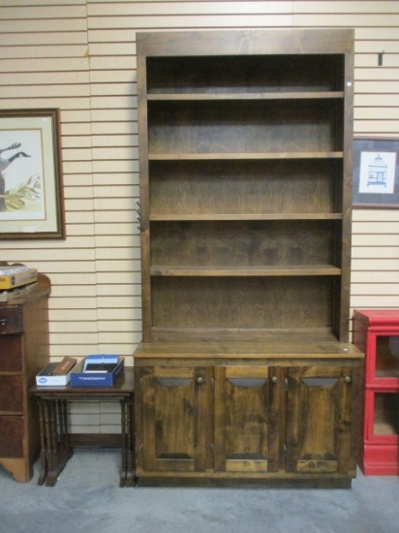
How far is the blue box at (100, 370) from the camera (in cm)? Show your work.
Opposite edges: (71, 371), (122, 371)
Real span ≈ 32.3 cm
Apparent span = 122 - 71 = 51 px
Focal length ≈ 400 px
Depth = focal length · real span / apparent span = 400 · 32.3 / 51 = 253.3 cm
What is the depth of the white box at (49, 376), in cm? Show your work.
Opposite edges: (36, 376), (70, 375)
Real span ≈ 21.5 cm
Apparent span = √((70 - 36)² + (376 - 375)²) = 34 px
Depth = focal length · real span / apparent span = 400 · 21.5 / 34 = 252.9 cm
